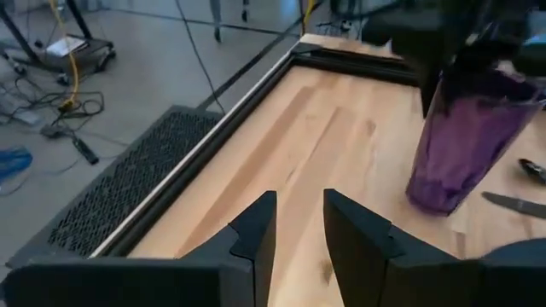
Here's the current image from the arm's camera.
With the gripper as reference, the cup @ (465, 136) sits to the right.
